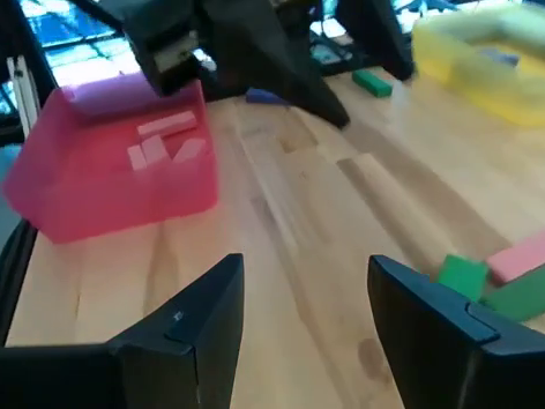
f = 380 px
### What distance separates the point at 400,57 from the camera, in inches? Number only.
7.8

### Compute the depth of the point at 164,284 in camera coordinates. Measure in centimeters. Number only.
31.1

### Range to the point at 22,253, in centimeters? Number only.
35.8

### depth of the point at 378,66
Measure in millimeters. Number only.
609

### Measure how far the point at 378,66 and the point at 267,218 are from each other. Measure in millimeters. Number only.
389

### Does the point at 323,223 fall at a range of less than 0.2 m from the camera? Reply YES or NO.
NO

